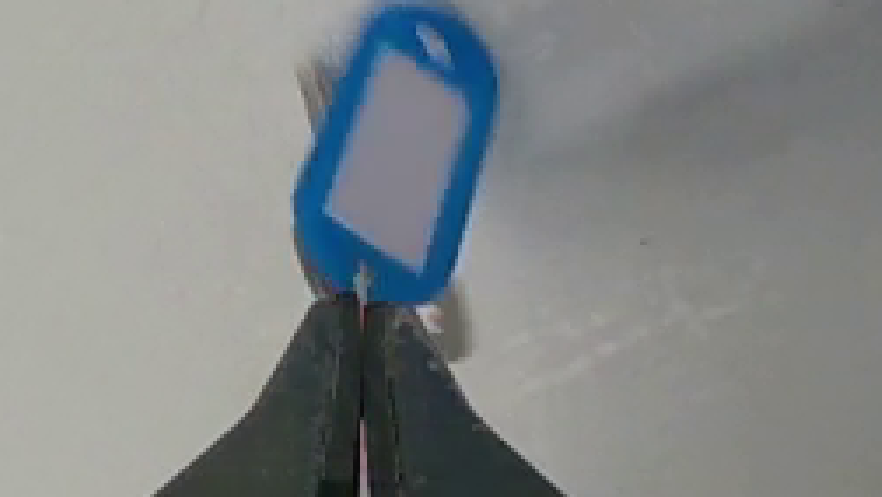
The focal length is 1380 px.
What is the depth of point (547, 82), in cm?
18.6
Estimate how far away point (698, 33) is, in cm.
17.7
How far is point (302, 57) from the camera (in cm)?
19.8
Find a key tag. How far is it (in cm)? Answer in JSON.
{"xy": [386, 180], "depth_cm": 17.3}
